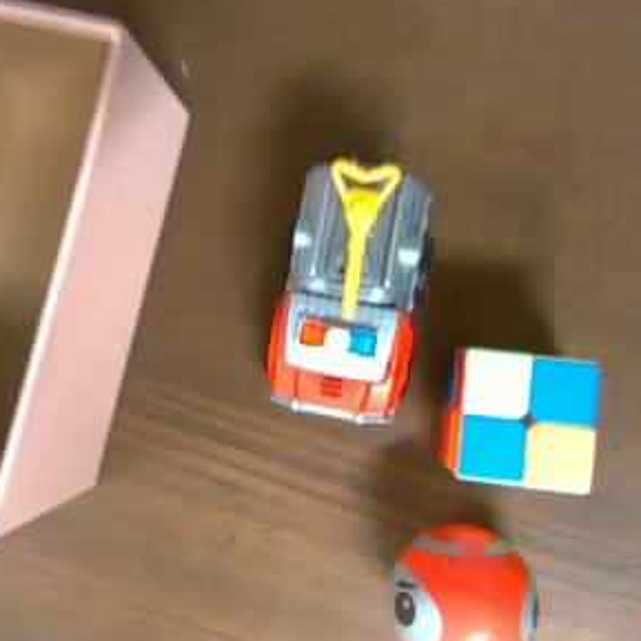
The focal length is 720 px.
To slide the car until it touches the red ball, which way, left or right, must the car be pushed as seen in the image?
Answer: right
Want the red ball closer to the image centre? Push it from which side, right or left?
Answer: right
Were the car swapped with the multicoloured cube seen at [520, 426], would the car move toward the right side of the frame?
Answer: yes
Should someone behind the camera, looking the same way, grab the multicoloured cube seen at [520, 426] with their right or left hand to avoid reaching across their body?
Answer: right
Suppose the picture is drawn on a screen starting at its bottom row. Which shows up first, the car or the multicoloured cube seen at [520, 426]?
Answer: the multicoloured cube
